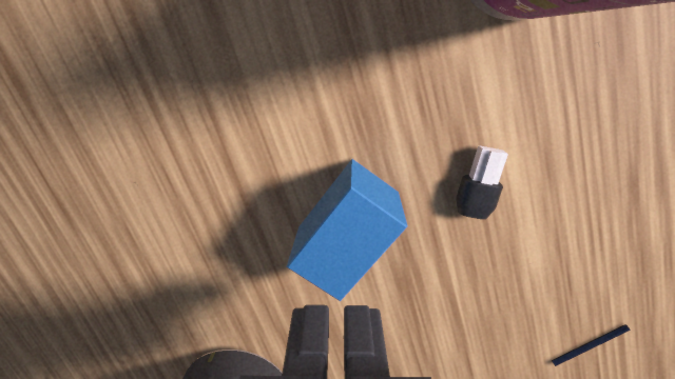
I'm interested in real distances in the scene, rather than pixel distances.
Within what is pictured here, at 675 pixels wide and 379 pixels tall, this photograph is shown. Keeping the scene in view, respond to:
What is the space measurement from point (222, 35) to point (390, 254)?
13.2 cm

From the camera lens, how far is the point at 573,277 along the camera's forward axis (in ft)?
0.682

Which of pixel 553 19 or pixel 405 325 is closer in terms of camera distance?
pixel 553 19

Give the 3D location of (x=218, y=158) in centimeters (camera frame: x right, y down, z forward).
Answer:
(-5.8, -1.5, 19.4)

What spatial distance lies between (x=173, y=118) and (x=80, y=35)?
52 millimetres

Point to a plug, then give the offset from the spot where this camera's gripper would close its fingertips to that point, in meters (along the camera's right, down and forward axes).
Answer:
(482, 184), offset (0.066, -0.053, 0.027)

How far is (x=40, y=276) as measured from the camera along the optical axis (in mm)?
223

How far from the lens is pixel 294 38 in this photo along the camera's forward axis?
173 millimetres

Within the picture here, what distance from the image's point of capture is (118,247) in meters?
0.214

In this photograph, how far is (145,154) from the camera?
195 mm

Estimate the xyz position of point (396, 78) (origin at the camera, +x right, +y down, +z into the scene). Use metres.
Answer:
(0.026, -0.049, 0.177)

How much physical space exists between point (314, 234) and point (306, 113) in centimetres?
5.8

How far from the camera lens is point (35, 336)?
0.238 meters

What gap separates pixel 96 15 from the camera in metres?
0.174

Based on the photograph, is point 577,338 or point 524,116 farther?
point 577,338

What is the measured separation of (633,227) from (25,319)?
33.5 centimetres

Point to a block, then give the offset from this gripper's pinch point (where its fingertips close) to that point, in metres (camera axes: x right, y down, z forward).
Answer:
[347,231], offset (0.004, -0.034, 0.007)

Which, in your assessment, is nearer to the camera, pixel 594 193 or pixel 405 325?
pixel 594 193

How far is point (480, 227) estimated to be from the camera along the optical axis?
201mm
